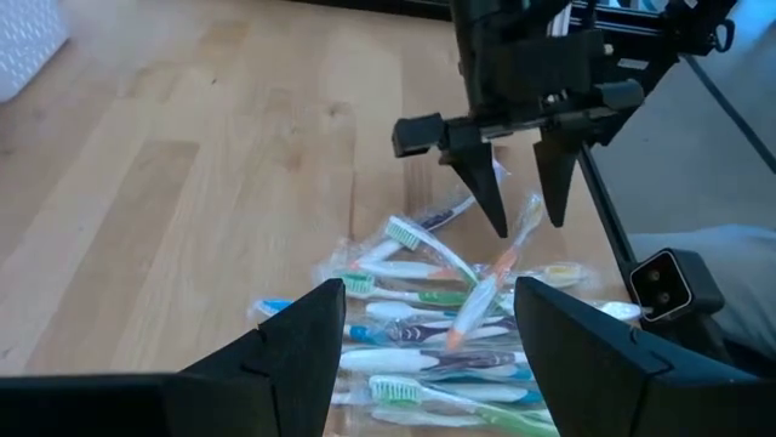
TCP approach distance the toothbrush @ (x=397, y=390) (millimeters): 77
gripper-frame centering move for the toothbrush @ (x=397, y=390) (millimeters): left by 7 and down by 107
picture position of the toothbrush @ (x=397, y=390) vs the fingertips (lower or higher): lower
